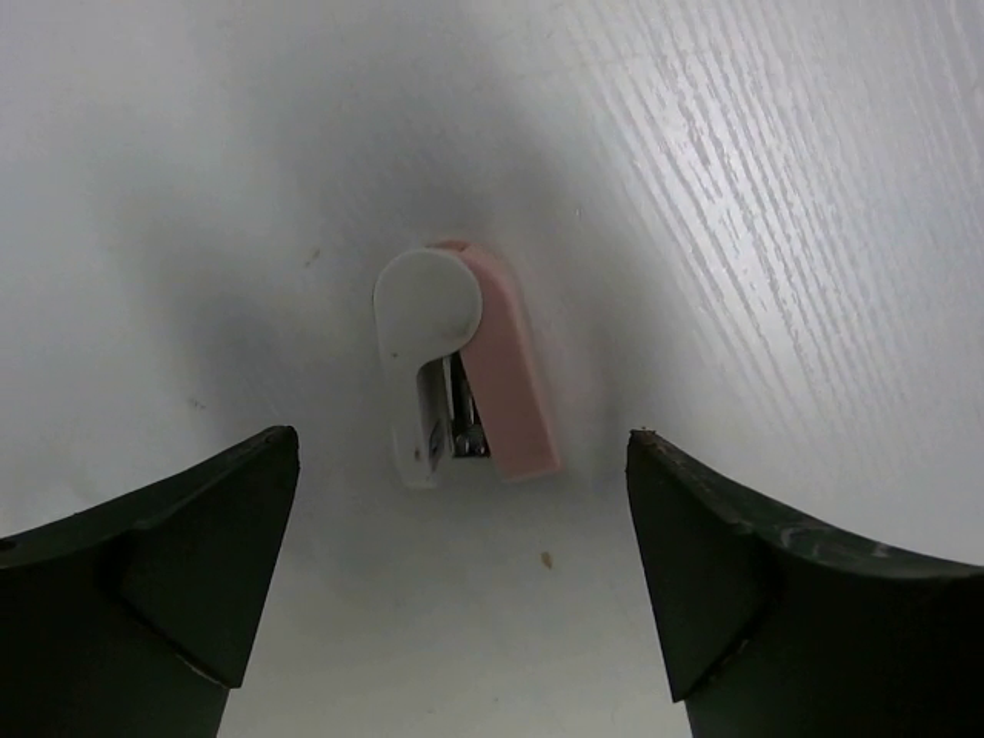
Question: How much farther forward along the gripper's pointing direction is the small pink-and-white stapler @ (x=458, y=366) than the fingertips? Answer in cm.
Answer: 1.7 centimetres

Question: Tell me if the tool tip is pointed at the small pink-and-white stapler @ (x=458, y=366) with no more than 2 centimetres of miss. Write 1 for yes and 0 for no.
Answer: 1

